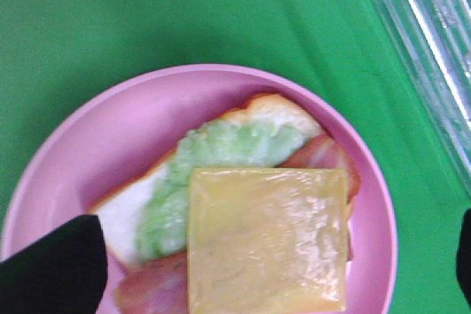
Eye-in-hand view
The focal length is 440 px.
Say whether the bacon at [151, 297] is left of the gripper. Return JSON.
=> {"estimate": true}
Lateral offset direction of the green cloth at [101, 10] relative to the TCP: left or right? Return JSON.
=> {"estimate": "left"}
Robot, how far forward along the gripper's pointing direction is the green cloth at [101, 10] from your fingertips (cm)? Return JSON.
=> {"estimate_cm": 15}
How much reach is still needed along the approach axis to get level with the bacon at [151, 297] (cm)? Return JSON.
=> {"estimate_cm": 8}
